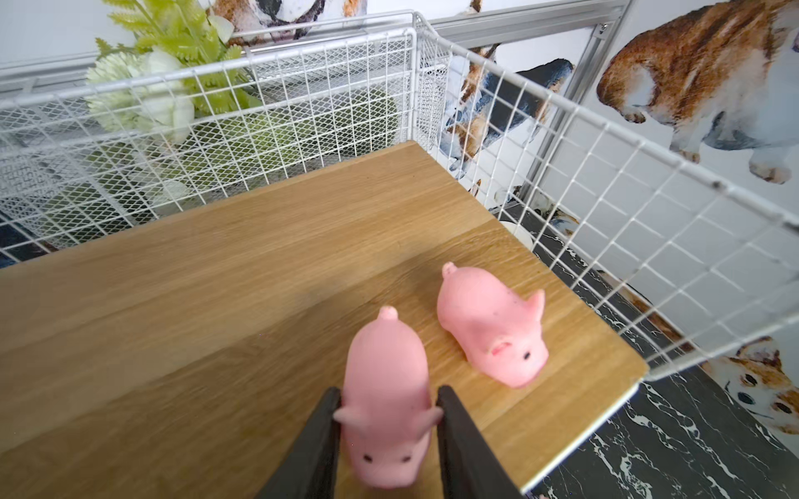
gripper-frame up/down to the pink pig located at <389, 368> (inches) ... up: 0.9
the pink pig located at <389, 368> camera distance (inches) ... 3.1
